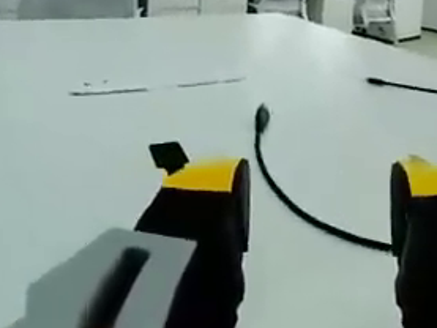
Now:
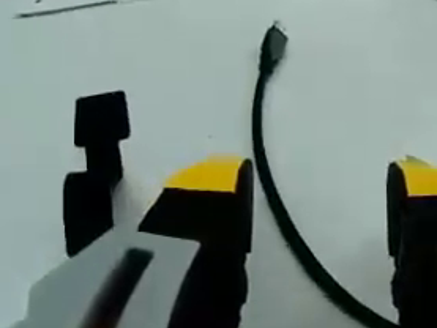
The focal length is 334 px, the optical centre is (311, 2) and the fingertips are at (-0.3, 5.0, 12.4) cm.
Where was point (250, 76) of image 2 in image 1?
[248, 138]
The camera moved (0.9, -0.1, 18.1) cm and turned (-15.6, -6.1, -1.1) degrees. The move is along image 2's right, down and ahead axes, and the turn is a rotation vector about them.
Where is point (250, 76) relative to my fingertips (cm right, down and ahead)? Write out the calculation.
Match in image 1: (248, 138)
Lens distortion: too large to triangulate
Estimated depth ~ 21.9 cm
Right of the camera ~ -4.1 cm
Down from the camera ~ 5.0 cm
Offset = (right, down, depth) - fingertips = (-4.1, 5.0, 21.9) - (-0.3, 5.0, 12.4) = (-3.8, 0.0, 9.5) cm
If I closed now, would that point be between the fingertips? no
